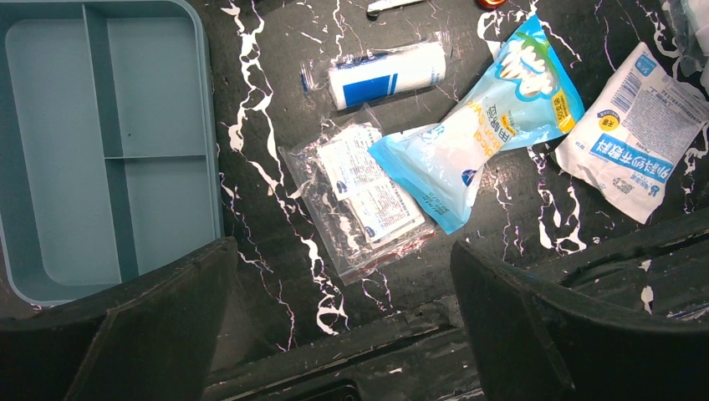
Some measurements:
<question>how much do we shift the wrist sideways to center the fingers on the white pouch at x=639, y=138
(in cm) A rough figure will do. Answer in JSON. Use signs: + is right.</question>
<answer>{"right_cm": 23}</answer>
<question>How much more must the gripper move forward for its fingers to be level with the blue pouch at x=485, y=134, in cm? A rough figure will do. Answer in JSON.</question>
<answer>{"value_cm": 12}</answer>
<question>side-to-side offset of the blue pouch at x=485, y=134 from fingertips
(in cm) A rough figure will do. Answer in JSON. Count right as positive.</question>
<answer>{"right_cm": 10}</answer>
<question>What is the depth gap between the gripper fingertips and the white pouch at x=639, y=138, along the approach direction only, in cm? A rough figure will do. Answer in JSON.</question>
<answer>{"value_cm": 14}</answer>
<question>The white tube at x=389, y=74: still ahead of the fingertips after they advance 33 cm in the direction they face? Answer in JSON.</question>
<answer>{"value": false}</answer>
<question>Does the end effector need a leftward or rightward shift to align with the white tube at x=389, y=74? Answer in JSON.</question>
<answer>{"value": "right"}</answer>
